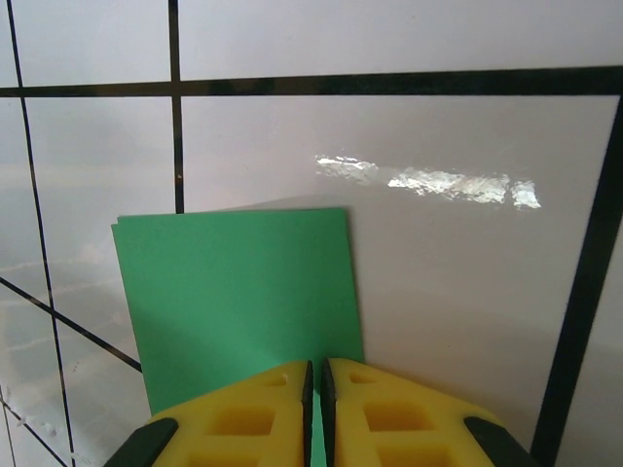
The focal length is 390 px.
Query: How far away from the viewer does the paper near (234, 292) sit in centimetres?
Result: About 10.7 centimetres
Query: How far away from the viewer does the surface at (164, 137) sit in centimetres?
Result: About 11.1 centimetres
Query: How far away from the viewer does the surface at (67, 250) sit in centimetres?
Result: About 16.2 centimetres
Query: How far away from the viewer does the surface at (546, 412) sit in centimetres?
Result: About 6.8 centimetres
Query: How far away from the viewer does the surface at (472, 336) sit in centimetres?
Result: About 7.2 centimetres
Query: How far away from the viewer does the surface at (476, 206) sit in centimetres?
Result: About 6.8 centimetres
